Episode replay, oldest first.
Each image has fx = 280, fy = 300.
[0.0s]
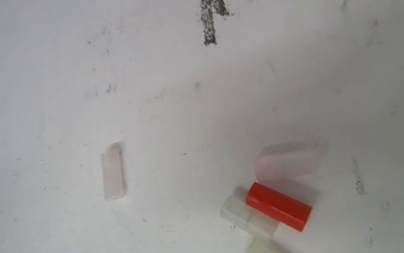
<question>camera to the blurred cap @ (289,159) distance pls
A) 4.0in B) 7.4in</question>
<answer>B)</answer>
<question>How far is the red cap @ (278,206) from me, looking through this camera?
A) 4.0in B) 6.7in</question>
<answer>B)</answer>
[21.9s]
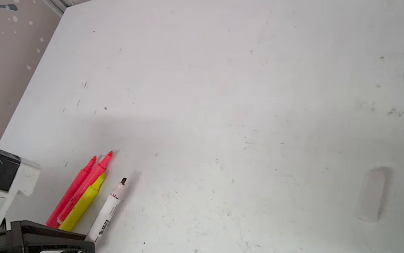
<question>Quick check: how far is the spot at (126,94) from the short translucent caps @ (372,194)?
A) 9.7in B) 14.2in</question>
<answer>B)</answer>
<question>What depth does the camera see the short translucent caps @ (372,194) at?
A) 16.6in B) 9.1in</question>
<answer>B)</answer>
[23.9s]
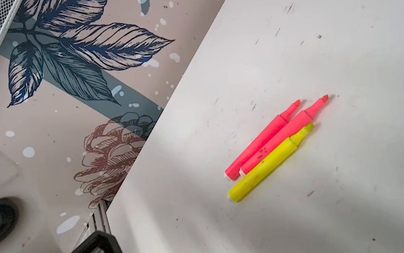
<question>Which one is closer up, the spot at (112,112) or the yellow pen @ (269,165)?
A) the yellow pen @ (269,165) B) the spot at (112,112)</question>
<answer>A)</answer>
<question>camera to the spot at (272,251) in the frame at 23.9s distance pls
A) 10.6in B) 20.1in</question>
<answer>A)</answer>
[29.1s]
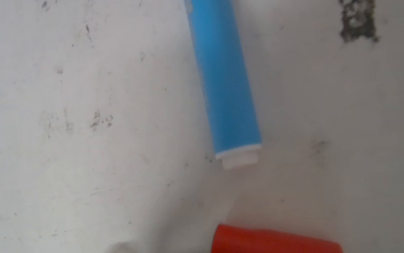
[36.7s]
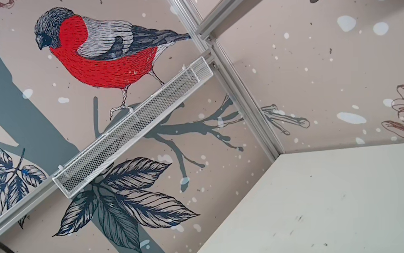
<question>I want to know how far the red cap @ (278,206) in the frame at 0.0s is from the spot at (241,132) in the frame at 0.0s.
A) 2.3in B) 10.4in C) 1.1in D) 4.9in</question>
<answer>A)</answer>
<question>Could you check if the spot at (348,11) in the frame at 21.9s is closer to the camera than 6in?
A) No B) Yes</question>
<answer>A)</answer>
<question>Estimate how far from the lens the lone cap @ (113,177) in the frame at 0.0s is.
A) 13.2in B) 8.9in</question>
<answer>B)</answer>
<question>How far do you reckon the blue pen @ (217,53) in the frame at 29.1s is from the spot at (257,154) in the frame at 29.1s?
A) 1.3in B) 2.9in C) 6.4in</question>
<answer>A)</answer>
